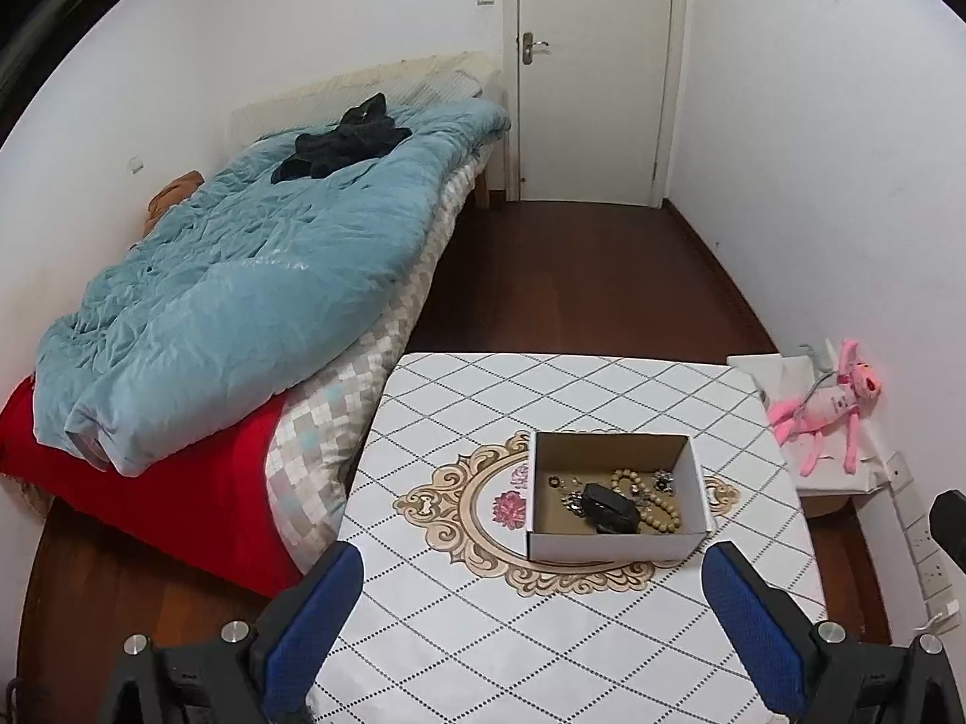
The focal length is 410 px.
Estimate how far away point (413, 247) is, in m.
0.690
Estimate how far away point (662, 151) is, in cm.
185.2
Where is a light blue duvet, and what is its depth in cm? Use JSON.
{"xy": [244, 290], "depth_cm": 45.1}
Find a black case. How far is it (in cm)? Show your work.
Location: (611, 509)
Edge pixels: (581, 508), (637, 508)
Size in pixels = 637 - 581 = 56 px
Actual size ≈ 5.7 cm
Depth = focal length · actual size / size in pixels = 410 · 5.7 / 56 = 41.7 cm
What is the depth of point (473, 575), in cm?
40.0
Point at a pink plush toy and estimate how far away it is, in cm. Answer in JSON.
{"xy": [826, 411], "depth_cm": 79.3}
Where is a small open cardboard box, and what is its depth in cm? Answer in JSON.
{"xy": [618, 547], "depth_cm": 37.9}
